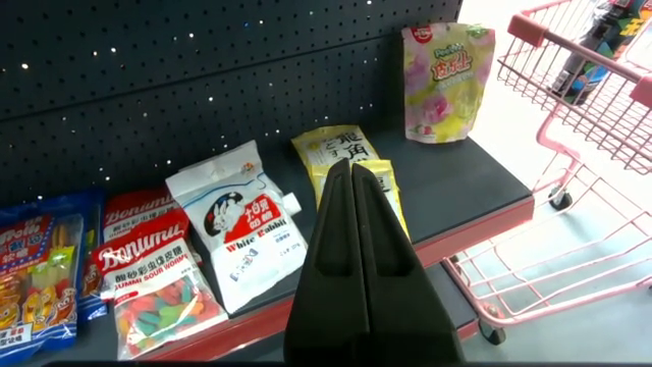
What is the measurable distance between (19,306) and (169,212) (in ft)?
0.63

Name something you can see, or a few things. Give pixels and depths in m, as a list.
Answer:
- pink-yellow bag (446, 69): 0.576 m

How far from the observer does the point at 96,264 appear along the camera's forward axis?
43.3 cm

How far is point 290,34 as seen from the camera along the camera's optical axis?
20.02 inches

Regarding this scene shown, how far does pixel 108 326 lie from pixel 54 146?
26.7cm

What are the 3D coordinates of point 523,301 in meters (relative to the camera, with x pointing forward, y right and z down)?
(0.918, 0.536, 0.305)

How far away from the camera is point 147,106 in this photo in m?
0.49

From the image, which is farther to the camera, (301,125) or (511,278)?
(511,278)

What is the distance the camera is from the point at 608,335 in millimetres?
905

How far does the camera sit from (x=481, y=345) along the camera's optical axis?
0.88 m

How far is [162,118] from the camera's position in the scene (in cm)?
51.2

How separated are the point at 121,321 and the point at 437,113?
57.0 cm

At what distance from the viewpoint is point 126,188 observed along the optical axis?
56.3 centimetres

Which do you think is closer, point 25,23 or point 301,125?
point 25,23

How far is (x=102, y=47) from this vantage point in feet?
1.39

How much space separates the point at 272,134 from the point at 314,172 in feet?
0.39

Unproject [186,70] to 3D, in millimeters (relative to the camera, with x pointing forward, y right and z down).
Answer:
(482, -203, -172)

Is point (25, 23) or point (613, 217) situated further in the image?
point (613, 217)
